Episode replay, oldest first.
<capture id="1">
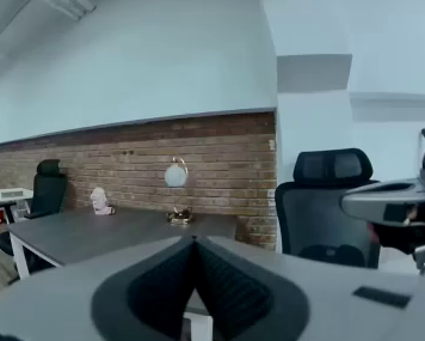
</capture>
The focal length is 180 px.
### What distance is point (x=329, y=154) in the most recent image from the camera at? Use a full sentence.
Point (x=329, y=154) in the most recent image has a depth from the camera of 78 centimetres.

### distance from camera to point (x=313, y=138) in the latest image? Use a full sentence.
As far as I can tell, point (x=313, y=138) in the latest image is 88 centimetres from the camera.

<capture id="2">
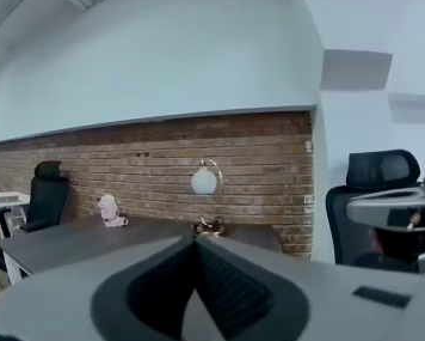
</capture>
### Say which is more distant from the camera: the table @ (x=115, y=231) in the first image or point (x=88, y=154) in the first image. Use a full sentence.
Between the table @ (x=115, y=231) in the first image and point (x=88, y=154) in the first image, the object deeper in the scene is point (x=88, y=154) in the first image.

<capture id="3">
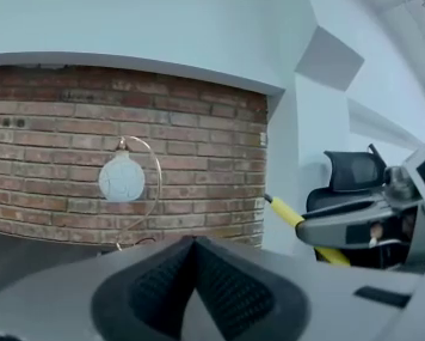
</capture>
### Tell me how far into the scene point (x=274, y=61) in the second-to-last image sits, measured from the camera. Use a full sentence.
As far as I can tell, point (x=274, y=61) in the second-to-last image is 89 centimetres from the camera.

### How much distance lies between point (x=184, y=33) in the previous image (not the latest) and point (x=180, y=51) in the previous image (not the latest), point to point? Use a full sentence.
Measured point to point, point (x=184, y=33) in the previous image (not the latest) and point (x=180, y=51) in the previous image (not the latest) are 14 centimetres apart.

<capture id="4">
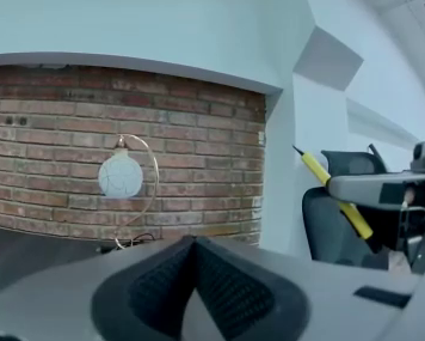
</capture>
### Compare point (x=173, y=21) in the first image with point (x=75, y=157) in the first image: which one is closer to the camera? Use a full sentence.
When point (x=173, y=21) in the first image and point (x=75, y=157) in the first image are compared by distance to the camera, the closer is point (x=173, y=21) in the first image.

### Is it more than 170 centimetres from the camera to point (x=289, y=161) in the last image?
Nope

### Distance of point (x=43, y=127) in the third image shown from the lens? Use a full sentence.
Along the camera's viewing axis, point (x=43, y=127) in the third image shown is 49 centimetres out.

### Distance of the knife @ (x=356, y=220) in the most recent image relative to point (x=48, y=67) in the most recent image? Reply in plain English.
Straight-line distance, point (x=48, y=67) in the most recent image to the knife @ (x=356, y=220) in the most recent image: 97 centimetres.

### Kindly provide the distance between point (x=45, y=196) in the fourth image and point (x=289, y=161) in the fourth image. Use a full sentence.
As the crow flies, point (x=45, y=196) in the fourth image to point (x=289, y=161) in the fourth image is 97 centimetres.

